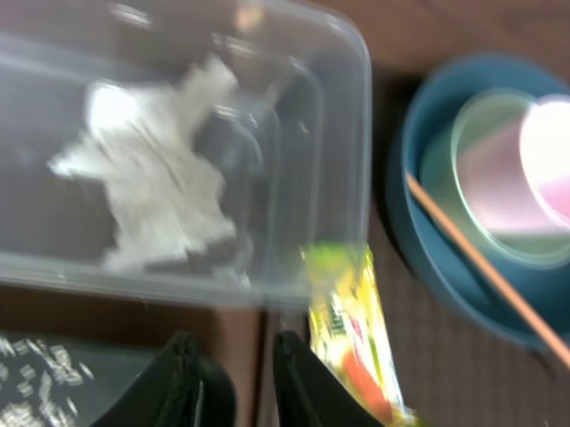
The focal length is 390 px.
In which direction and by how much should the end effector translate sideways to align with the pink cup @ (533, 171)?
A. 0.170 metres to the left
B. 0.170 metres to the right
B.
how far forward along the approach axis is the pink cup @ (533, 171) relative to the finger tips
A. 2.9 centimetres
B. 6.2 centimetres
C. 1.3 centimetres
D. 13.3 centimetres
D.
